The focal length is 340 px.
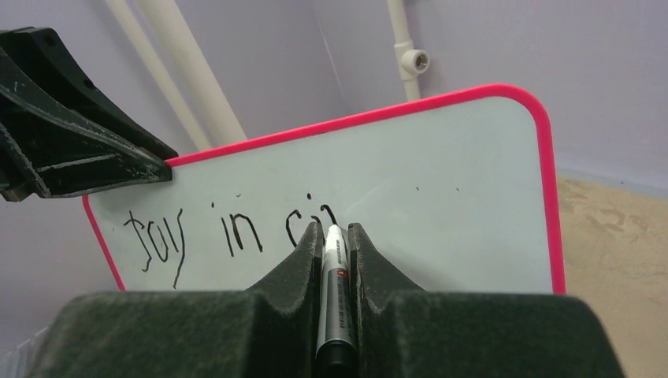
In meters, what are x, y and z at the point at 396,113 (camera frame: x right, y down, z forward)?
(0.029, -0.042, 0.178)

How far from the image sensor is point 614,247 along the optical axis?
37.3 centimetres

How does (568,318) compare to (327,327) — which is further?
(327,327)

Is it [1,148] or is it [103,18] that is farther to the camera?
[103,18]

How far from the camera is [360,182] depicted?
0.644 ft

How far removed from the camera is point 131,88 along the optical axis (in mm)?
584

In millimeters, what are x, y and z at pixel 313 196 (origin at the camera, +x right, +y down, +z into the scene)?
(-17, 2, 211)

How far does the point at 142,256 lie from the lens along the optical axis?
0.283 metres

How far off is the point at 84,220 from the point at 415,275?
2.104 ft

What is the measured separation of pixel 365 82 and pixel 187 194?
23.45 inches

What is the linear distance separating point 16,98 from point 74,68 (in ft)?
0.162

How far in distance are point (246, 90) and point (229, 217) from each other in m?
0.535

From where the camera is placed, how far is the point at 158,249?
0.900 ft

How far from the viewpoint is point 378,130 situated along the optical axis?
18.4 centimetres

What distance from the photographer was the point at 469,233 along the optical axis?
0.183 m

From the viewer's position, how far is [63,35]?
0.513 m

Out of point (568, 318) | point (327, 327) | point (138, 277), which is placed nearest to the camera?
point (568, 318)

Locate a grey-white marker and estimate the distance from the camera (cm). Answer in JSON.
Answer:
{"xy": [334, 276], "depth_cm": 10.9}
